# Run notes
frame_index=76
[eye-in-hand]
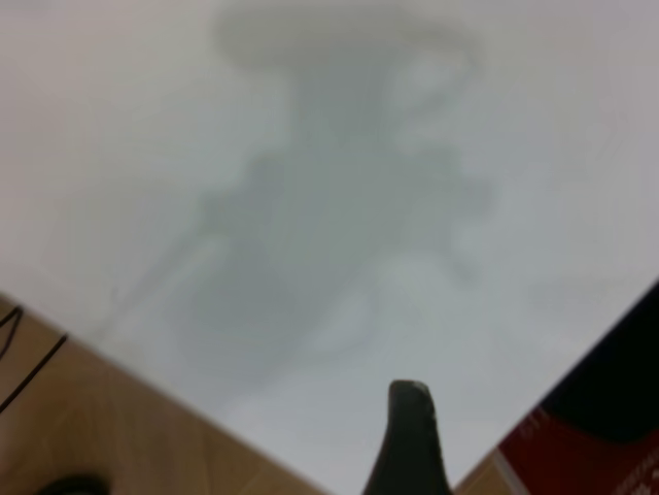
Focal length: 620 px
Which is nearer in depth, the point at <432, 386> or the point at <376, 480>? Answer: point at <376, 480>
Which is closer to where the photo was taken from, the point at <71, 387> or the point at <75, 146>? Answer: point at <75, 146>
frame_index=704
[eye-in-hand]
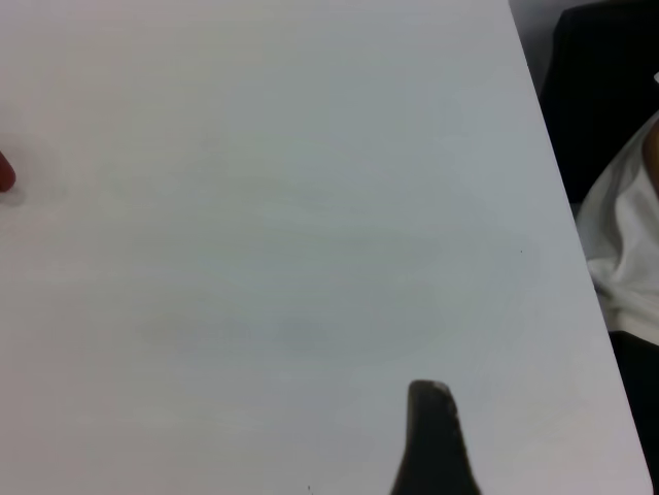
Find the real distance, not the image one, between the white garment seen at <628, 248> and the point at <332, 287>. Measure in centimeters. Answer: 39.6
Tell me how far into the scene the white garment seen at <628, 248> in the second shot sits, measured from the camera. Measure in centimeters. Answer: 71.8
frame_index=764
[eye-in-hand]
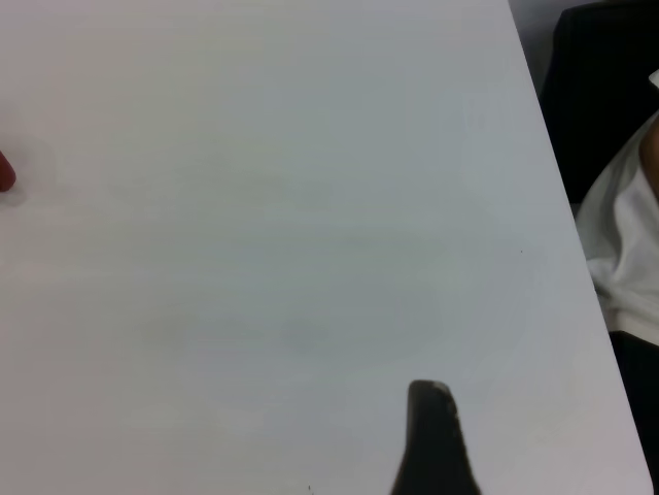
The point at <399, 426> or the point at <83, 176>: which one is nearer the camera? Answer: point at <399, 426>
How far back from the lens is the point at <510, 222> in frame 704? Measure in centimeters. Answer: 56.2
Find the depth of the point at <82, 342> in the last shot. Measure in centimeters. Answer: 47.8
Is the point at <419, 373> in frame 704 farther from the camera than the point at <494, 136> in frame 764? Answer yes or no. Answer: No.
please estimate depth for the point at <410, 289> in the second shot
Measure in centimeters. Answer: 52.2
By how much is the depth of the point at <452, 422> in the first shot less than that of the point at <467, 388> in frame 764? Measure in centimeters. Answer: 7.2
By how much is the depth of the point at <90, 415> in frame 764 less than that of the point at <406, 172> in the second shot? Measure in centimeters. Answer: 13.0
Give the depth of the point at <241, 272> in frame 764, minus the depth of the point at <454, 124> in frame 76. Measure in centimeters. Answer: 17.6
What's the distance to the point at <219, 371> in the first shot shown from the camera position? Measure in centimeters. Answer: 36.5
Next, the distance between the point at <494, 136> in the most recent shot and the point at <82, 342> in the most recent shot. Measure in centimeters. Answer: 41.5
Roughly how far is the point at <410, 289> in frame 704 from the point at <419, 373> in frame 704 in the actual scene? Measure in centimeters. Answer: 7.3
